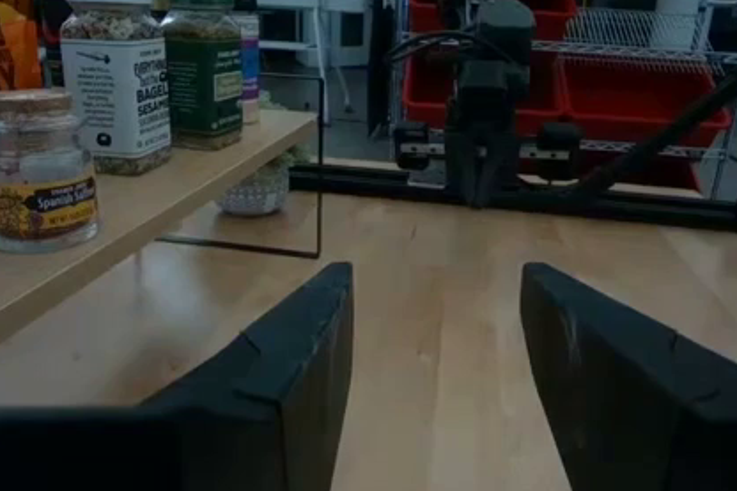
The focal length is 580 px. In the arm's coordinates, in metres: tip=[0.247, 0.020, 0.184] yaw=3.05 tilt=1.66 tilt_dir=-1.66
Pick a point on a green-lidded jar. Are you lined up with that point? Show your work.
Green-lidded jar: at (201, 29)
Where the gripper would land if it went straight down: below the picture
Error right in the picture ≈ -0.132 m
Error up in the picture ≈ 0.267 m
Picture right, in the arm's axes = (cos(yaw), sin(yaw)) = (cos(3.05), sin(3.05)) = (-0.996, 0.091)
Picture up, in the arm's axes = (-sin(yaw), cos(yaw)) = (-0.091, -0.996)
Move = error right × picture right + error up × picture up = -0.132 × (-0.996, 0.091) + 0.267 × (-0.091, -0.996) = (0.107, -0.278) m
Goal = tip + move = (0.247, 0.020) + (0.107, -0.278) = (0.354, -0.258) m
Distance to move = √(0.107² + (-0.278)²) = 0.298 m
Lined up (within 0.02 m)? 0.298 ≥ 0.02, so no
